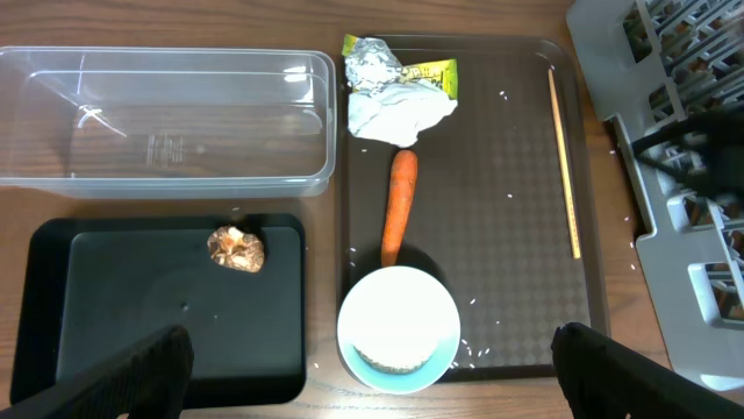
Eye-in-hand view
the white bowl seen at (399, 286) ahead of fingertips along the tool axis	0.239 meters
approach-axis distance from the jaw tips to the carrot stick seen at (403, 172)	0.323 meters
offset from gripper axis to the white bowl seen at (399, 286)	0.025 meters to the right; 0.166 meters down
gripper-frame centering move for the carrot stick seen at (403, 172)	0.032 meters to the right; 0.075 meters down
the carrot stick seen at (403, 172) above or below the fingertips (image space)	above
